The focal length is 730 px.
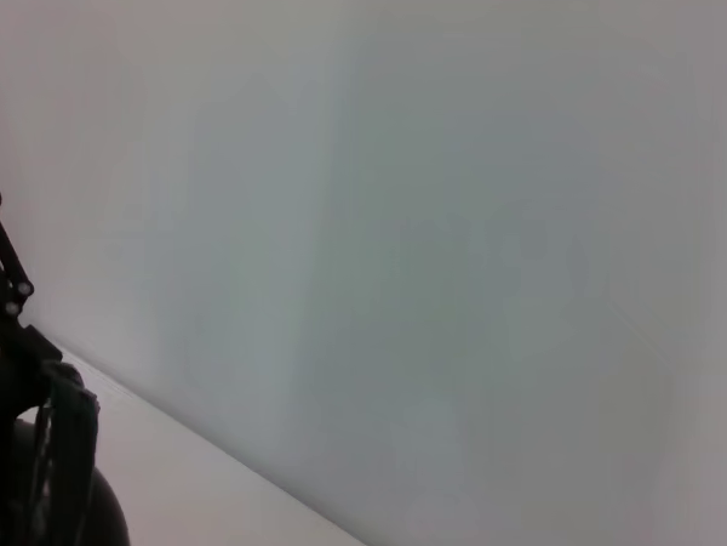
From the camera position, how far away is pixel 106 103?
0.622 metres

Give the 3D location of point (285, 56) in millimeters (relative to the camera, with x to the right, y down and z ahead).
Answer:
(-50, -140, 479)

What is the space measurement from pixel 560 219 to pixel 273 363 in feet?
0.801

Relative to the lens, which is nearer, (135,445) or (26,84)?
(135,445)

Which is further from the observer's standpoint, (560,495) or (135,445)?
(135,445)

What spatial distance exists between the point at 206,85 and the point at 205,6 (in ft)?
0.174

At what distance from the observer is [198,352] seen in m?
0.583

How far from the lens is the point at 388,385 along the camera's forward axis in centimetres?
45.4

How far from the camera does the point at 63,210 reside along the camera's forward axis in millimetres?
692

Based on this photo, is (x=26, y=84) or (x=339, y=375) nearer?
(x=339, y=375)

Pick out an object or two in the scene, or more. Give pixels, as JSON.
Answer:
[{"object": "teapot", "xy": [99, 534]}]

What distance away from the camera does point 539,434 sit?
1.273 ft

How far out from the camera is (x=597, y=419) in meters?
0.366

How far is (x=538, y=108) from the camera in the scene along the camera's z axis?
368mm

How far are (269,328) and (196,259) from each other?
92 millimetres

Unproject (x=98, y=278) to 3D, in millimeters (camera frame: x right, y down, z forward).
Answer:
(-238, 5, 668)

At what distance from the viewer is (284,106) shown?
486 mm

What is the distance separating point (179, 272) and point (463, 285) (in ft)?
0.878
